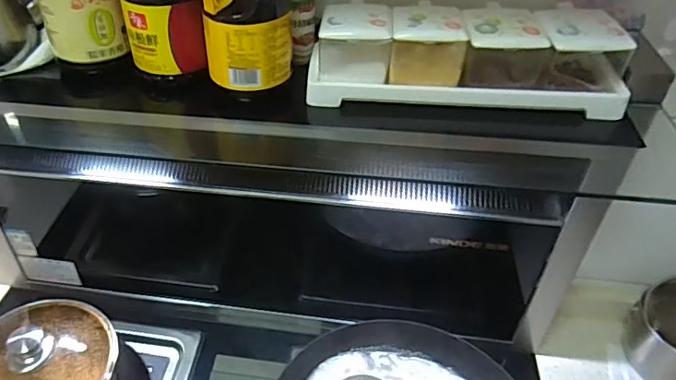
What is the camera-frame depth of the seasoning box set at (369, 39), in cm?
54.2
